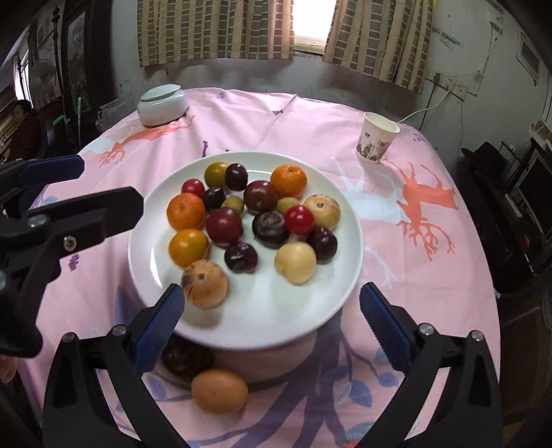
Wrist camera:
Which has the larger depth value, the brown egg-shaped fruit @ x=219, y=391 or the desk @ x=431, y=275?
The desk.
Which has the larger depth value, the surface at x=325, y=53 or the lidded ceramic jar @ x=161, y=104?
The surface at x=325, y=53.
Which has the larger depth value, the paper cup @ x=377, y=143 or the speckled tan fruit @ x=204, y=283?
The paper cup.
